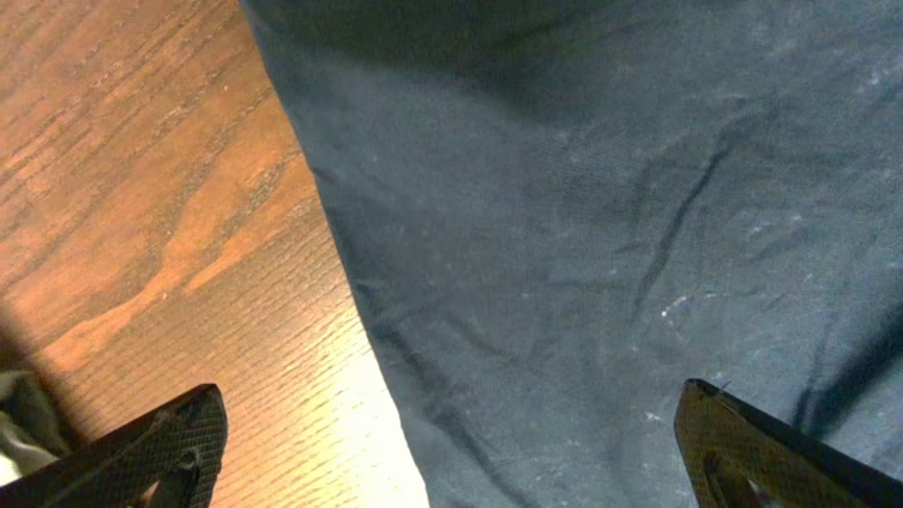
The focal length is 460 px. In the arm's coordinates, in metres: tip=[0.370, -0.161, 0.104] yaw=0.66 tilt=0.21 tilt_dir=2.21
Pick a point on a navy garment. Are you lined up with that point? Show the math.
Navy garment: at (607, 168)
Spot straight below the gripper: (447, 278)
Offset right in the picture ≈ 0.059 m
Offset up in the picture ≈ 0.048 m
Picture right, in the arm's axes = (cos(yaw), sin(yaw)) = (cos(0.66), sin(0.66)) = (0.790, 0.613)
Picture up, in the arm's axes = (-sin(yaw), cos(yaw)) = (-0.613, 0.790)
Move = offset right × picture right + offset up × picture up = 0.059 × (0.790, 0.613) + 0.048 × (-0.613, 0.790) = (0.017, 0.074) m
Target = tip + move = (0.370, -0.161) + (0.017, 0.074) = (0.387, -0.087) m
Distance to move = √(0.017² + 0.074²) = 0.076 m
Lined up (within 0.02 m)? 0.076 ≥ 0.02, so no
